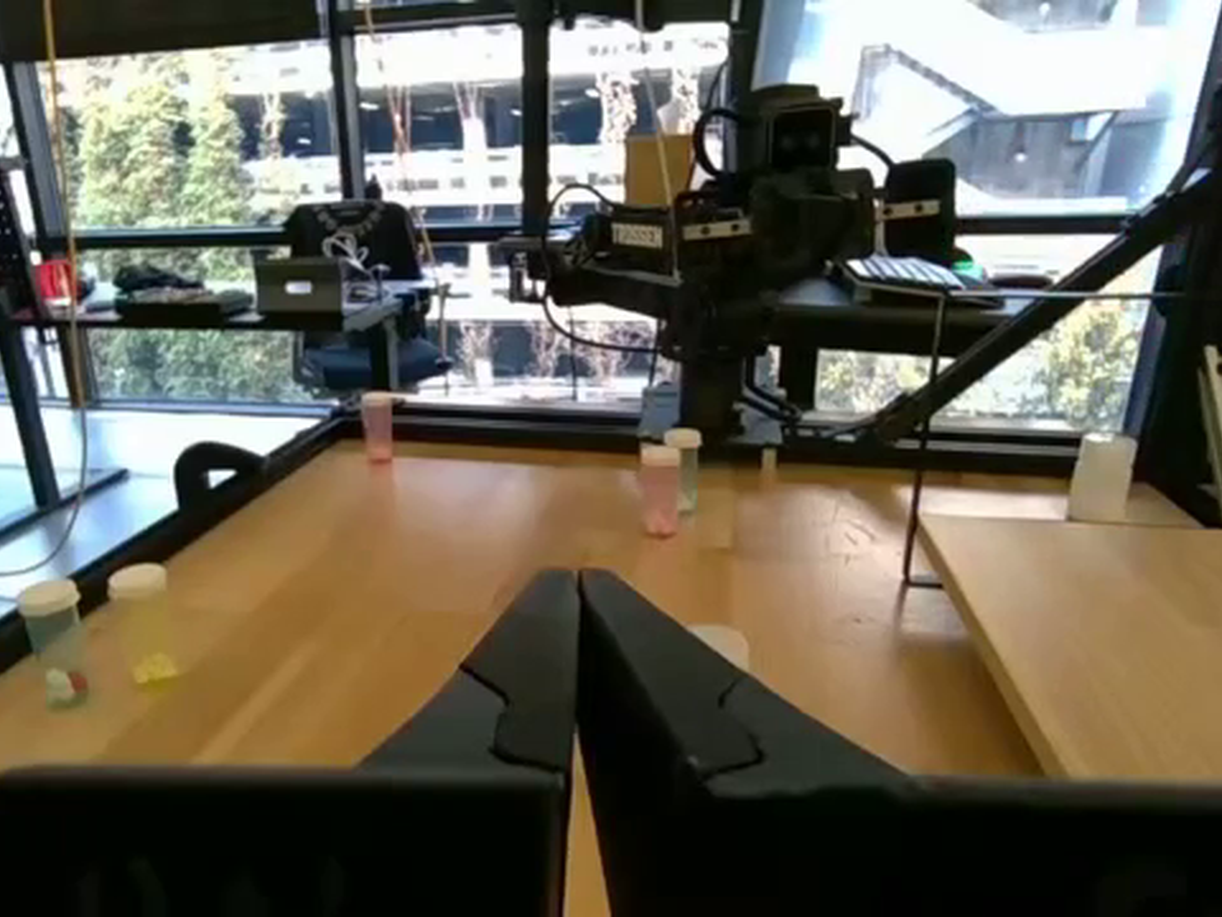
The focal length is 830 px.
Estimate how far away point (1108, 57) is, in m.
2.358
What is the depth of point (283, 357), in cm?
339.0
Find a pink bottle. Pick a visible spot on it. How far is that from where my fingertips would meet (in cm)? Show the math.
Where the fingertips would meet: at (577, 610), depth ≈ 11.0 cm
Pink bottle: at (660, 459), depth ≈ 58.3 cm
Ahead = object depth - fingertip depth = 58.3 - 11.0 = 47.3 cm
Right of the fingertips ≈ 10.2 cm
Down from the fingertips ≈ -2.3 cm
Total distance = √(ahead² + right² + down²) = √(47.3² + 10.2² + (-2.3)²) = 48.4 cm
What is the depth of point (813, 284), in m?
0.561
